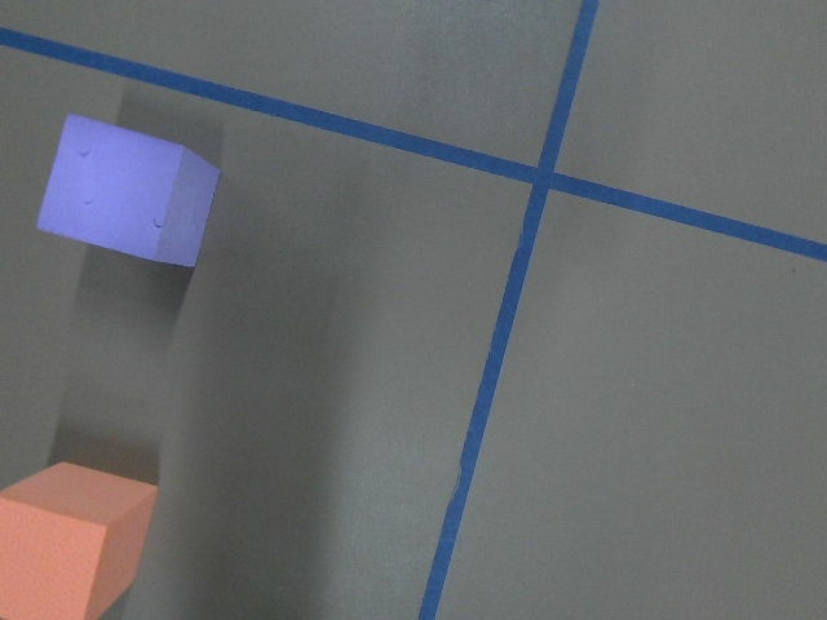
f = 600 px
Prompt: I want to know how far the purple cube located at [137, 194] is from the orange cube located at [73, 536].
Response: About 0.172 m.

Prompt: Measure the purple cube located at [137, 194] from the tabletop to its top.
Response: It's 0.062 m tall.

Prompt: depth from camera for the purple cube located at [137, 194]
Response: About 0.298 m.

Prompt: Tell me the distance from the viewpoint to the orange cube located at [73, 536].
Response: The orange cube located at [73, 536] sits about 0.293 m away.

